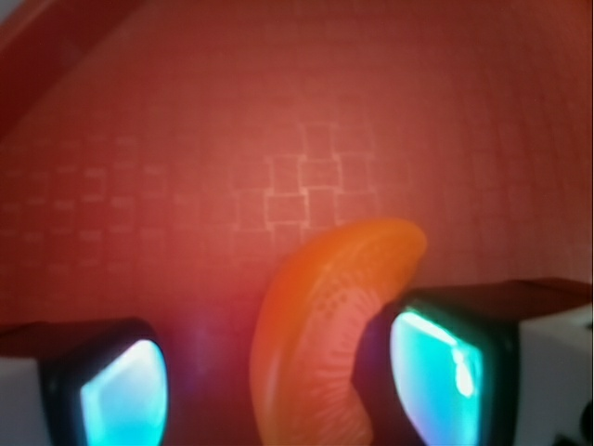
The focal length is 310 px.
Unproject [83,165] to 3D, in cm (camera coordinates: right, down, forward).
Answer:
(-5.0, -1.6, 7.5)

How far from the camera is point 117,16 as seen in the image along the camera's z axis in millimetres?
80

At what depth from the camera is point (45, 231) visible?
73mm

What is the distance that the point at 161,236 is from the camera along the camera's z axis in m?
0.07

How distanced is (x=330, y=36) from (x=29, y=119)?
8.5cm

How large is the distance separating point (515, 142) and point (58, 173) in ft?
0.39

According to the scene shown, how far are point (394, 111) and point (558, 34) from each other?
0.210ft

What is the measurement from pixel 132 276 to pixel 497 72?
0.358 feet

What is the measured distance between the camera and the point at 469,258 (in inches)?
2.79

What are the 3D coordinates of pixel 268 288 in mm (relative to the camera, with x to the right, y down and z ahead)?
(-3, 14, 70)

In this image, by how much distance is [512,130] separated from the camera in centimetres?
7.6

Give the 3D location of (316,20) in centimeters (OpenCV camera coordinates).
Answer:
(1.0, -5.6, 8.1)

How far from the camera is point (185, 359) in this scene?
0.226 ft

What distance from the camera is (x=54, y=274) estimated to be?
7.1 centimetres

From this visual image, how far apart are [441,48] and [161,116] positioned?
77 mm

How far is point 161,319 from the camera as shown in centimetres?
7.0

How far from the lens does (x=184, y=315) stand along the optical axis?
2.75 inches

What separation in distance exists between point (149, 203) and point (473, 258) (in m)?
0.08
